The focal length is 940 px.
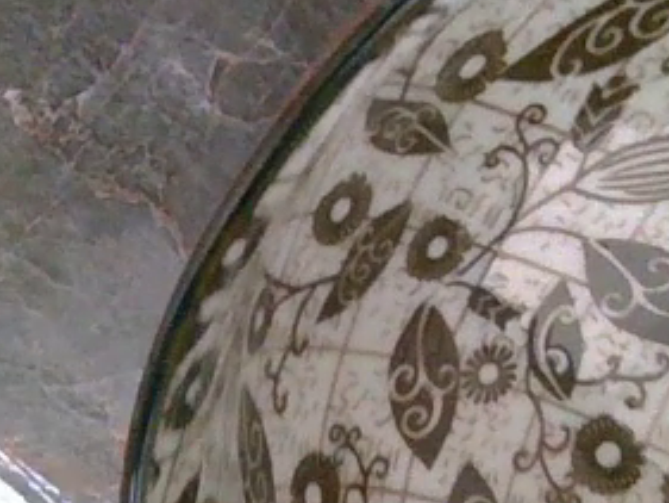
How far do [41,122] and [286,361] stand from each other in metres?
0.041

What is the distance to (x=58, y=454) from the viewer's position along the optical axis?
0.130m

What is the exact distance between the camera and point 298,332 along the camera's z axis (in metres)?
0.105

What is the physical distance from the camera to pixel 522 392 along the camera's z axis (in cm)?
12.4

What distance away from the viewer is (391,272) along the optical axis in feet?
0.361

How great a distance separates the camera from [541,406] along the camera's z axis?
0.125m

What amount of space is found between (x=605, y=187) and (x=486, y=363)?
0.087 ft

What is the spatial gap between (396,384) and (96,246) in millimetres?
42

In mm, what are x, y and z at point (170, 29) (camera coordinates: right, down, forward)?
(-19, -26, 109)

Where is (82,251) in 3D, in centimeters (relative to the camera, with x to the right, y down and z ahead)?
(-3.2, 0.0, 11.8)

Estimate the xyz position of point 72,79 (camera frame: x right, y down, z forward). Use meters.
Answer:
(-0.031, -0.020, 0.109)

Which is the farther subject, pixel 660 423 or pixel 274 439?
pixel 660 423

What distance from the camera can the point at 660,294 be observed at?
0.122 meters

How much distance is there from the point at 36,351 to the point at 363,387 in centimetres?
4.4

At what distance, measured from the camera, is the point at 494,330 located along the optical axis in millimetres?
120

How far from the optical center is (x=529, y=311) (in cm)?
12.1

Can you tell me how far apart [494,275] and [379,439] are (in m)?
0.025

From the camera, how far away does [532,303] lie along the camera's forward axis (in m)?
0.121
